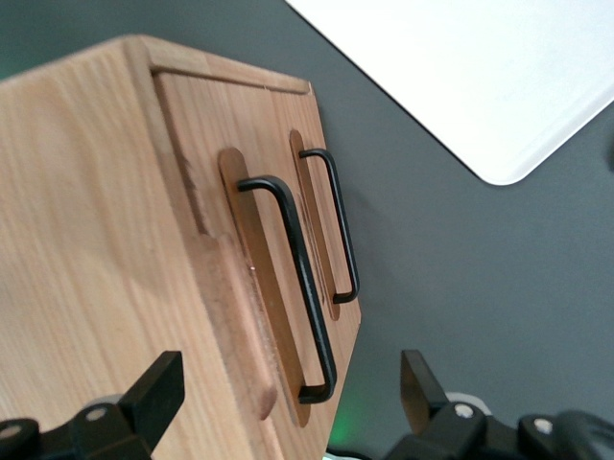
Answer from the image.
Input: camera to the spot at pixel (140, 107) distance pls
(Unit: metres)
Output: 0.172 m
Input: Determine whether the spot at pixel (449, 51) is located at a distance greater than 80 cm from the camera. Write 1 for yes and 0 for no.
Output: 0
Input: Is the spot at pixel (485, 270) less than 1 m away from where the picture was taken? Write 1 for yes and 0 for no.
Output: 1
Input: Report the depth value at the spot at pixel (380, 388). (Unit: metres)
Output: 0.586 m
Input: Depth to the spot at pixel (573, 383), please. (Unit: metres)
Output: 0.494 m
